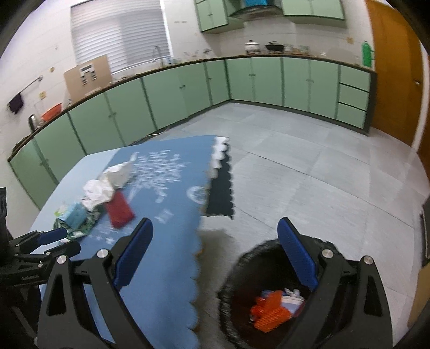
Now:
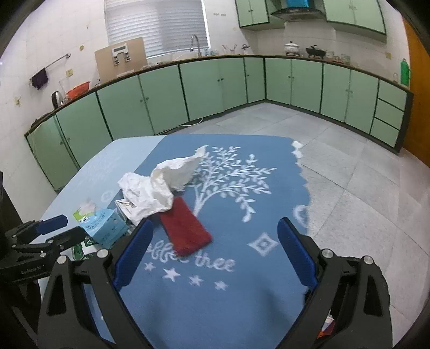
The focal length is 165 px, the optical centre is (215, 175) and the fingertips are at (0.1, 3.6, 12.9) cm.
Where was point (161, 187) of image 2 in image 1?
[106, 185]
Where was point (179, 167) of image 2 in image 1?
[118, 171]
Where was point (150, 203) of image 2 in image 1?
[99, 196]
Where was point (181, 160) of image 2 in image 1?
[120, 165]
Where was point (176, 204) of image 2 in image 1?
[116, 196]
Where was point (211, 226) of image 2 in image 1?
[136, 208]
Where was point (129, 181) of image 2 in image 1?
[89, 185]
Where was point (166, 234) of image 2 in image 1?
[108, 216]
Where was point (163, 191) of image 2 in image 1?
[107, 187]
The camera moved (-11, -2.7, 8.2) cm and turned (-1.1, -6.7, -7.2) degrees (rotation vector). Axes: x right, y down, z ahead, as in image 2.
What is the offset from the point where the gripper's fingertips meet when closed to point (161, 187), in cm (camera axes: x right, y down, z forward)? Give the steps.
Same point in image 1: (106, 185)
Lens distortion: too large to triangulate
Depth ≈ 21.9 cm
Right of the camera ≈ -7.5 cm
Down from the camera ≈ 1.7 cm
Offset = (right, down, depth) - fingertips = (-7.5, 1.7, 21.9) - (0.1, 3.6, 12.9) = (-7.6, -1.9, 9.0) cm
Between the fingers? no
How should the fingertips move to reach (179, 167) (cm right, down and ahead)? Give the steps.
Same point in image 1: (118, 171)
Lens distortion: too large to triangulate
Depth ≈ 24.0 cm
Right of the camera = (x - centre x) × depth / focal length = (179 - 215) × 24.0 / 165 = -5.2 cm
Down from the camera = (y - centre y) × depth / focal length = (167 - 175) × 24.0 / 165 = -1.2 cm
Offset = (right, down, depth) - fingertips = (-5.2, -1.2, 24.0) - (0.1, 3.6, 12.9) = (-5.3, -4.8, 11.1) cm
Between the fingers? no
